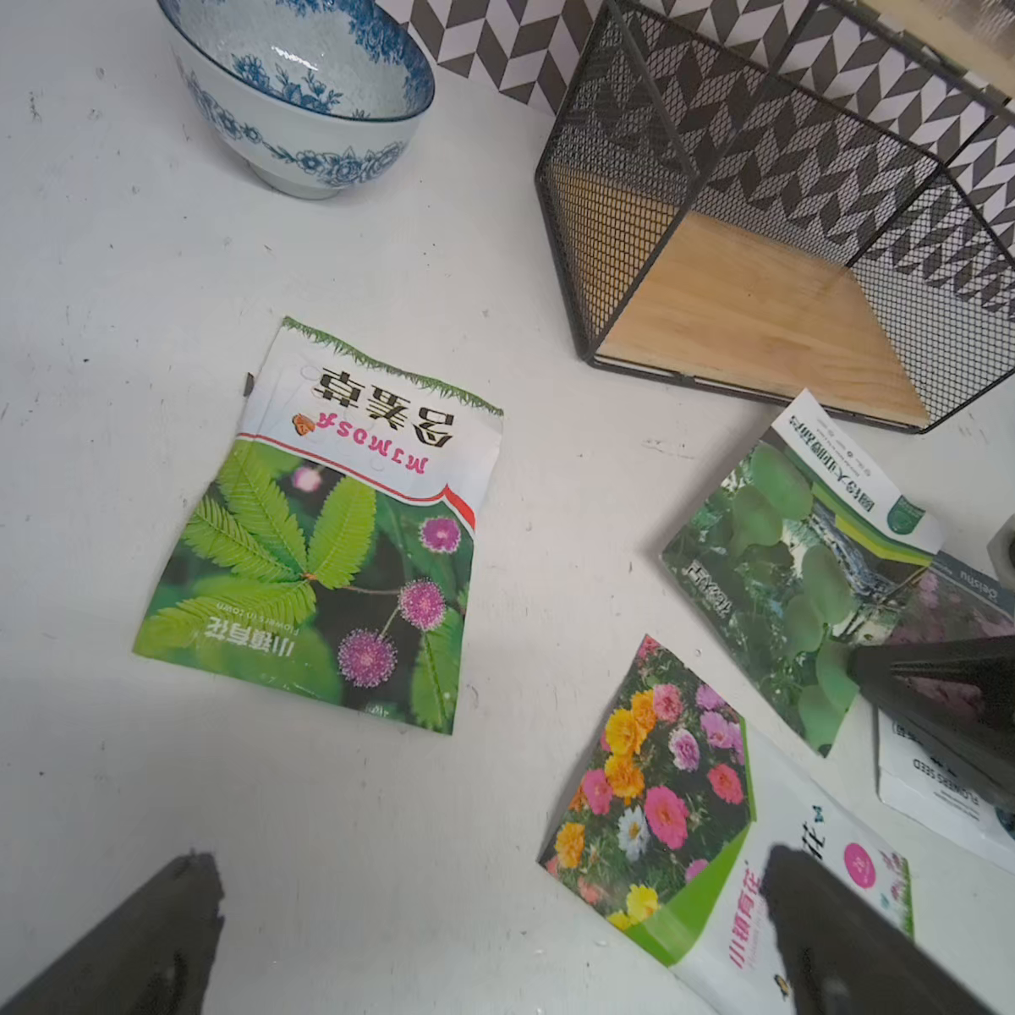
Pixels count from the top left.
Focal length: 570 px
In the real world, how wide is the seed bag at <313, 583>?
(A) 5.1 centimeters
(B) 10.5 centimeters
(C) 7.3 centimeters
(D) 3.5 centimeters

B

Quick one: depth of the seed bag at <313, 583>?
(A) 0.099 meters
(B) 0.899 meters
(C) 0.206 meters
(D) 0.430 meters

C

